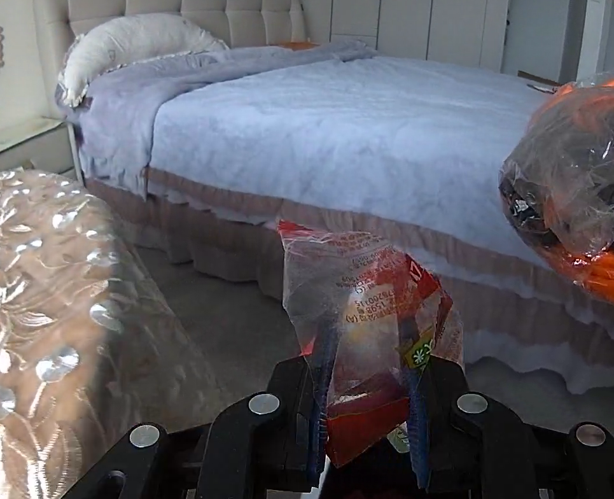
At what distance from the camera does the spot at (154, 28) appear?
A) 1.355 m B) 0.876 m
A) 1.355 m
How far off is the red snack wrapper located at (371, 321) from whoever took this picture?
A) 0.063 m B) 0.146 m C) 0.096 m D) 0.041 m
C) 0.096 m
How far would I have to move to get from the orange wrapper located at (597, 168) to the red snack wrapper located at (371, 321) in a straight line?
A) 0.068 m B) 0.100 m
A) 0.068 m
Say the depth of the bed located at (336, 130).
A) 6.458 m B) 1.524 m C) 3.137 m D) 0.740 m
D) 0.740 m
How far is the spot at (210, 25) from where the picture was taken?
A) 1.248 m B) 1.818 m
B) 1.818 m
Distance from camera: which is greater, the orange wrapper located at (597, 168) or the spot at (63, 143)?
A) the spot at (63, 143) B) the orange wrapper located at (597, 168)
A) the spot at (63, 143)
